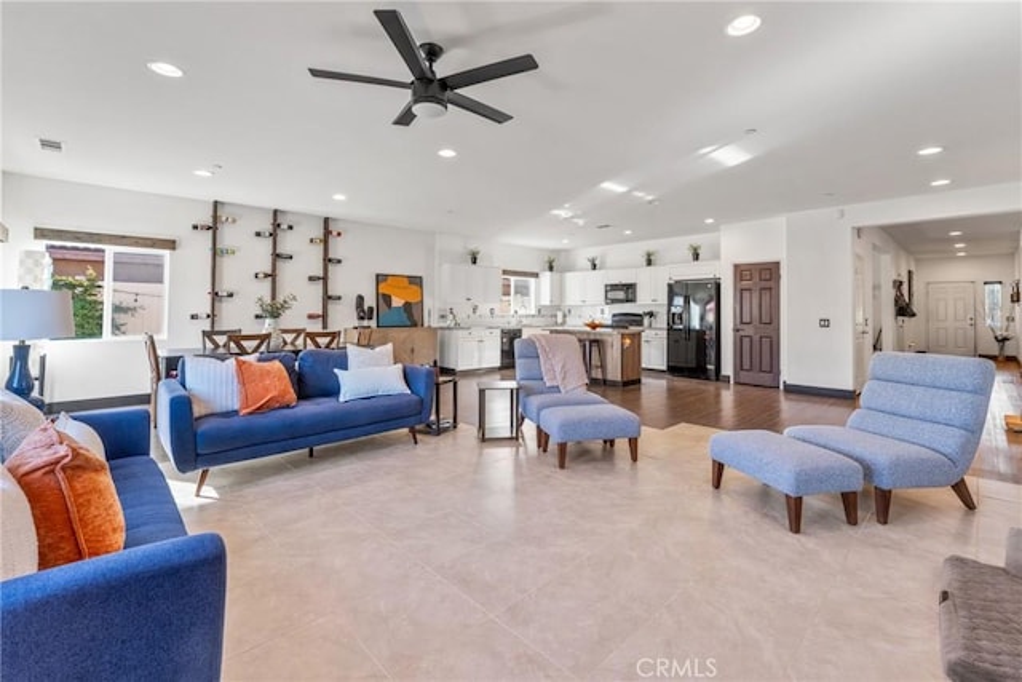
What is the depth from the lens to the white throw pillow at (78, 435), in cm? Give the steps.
Opposite edges: (55, 417), (105, 452)
True span parallel to the image plane ≈ 26.2 cm
Span in the image = √((105 - 55)² + (452 - 417)²) = 61 px
Focal length ≈ 460 px
Depth = focal length × true span / span in the image = 460 × 26.2 / 61 = 197.6 cm
